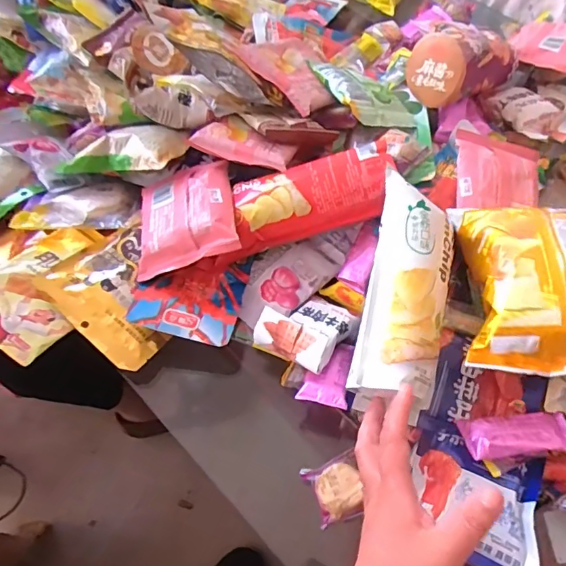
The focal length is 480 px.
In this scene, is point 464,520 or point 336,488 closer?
point 464,520

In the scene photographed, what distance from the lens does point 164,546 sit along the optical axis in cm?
85.9

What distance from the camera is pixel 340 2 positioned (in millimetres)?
791

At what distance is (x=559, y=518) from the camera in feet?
1.279

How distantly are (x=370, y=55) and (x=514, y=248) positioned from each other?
0.412 m

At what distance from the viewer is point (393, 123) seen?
0.559 metres

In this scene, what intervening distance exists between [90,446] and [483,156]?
839 mm

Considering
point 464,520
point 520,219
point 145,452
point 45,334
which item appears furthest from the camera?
point 145,452

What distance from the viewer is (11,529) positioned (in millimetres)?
856

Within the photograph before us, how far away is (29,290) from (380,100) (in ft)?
1.402

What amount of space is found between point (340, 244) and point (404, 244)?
0.427 feet

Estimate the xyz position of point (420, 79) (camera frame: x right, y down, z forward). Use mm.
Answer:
(164, -238, 580)

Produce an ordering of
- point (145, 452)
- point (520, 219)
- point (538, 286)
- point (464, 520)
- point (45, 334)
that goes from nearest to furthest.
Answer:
1. point (464, 520)
2. point (538, 286)
3. point (520, 219)
4. point (45, 334)
5. point (145, 452)

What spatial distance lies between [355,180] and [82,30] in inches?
15.75

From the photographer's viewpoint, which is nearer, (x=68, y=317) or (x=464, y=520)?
(x=464, y=520)

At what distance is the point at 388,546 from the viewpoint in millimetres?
293

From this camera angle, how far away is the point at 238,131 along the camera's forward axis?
551mm

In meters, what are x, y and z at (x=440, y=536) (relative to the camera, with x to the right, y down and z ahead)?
(0.100, 0.161, 0.283)

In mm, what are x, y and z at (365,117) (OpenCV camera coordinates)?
(95, -182, 549)

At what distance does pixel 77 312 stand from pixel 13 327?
2.23 inches

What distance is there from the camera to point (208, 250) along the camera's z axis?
47.4 centimetres

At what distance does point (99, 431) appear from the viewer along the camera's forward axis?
935 millimetres
